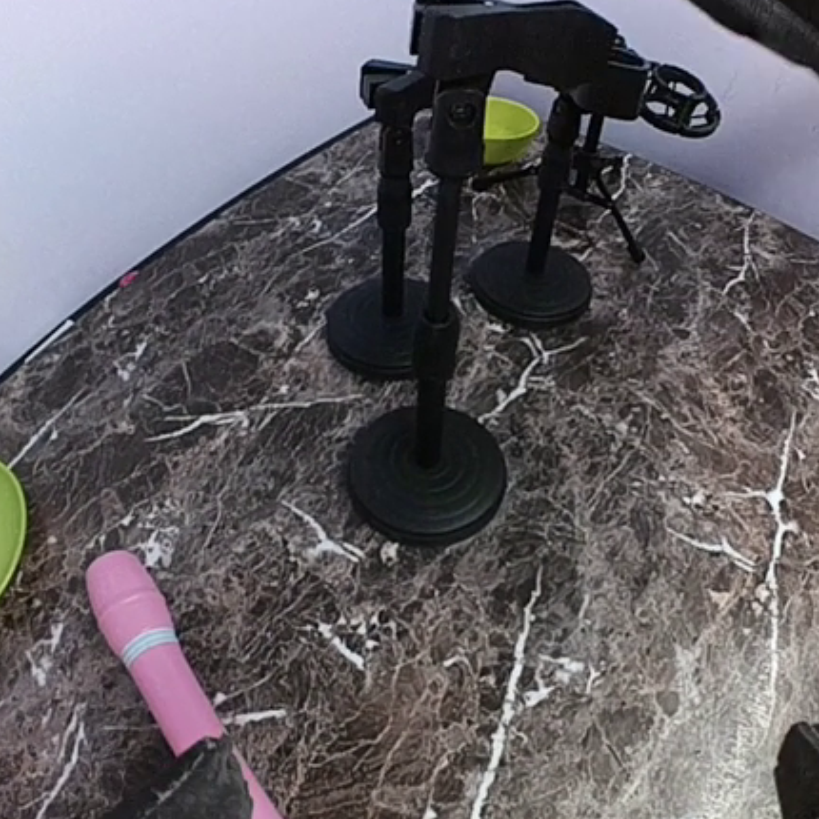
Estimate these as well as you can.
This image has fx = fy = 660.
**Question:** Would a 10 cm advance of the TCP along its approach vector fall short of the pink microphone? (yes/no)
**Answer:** Yes.

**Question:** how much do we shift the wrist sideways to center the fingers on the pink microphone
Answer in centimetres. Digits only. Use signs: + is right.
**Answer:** -21.9

